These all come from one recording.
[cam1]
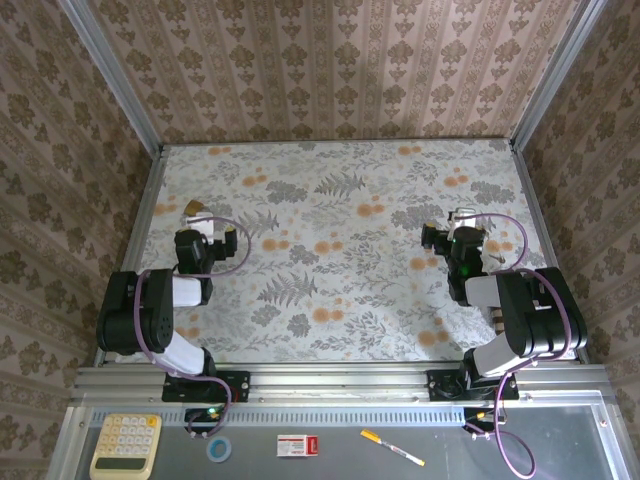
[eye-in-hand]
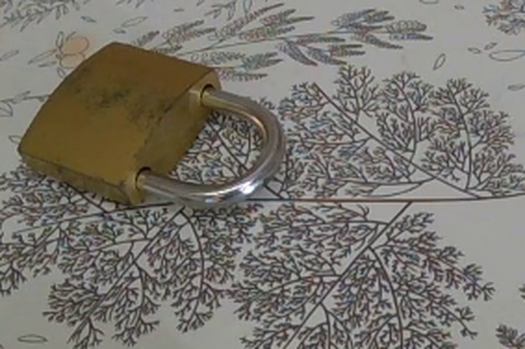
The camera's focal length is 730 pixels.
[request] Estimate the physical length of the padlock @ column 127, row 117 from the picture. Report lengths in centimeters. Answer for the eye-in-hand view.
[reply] 7.1 cm
